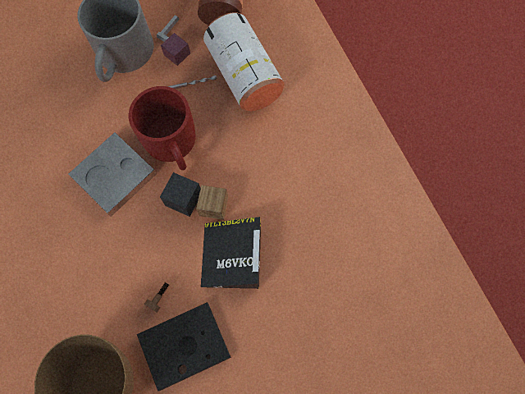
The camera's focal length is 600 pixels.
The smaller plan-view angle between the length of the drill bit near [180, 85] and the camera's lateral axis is 14 degrees.
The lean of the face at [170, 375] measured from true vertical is 90 degrees.
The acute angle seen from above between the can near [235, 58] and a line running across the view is 63 degrees.
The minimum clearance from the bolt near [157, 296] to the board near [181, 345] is 1.4 centimeters.
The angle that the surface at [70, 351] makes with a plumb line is 8 degrees.
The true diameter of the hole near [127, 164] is 1.9 centimeters.
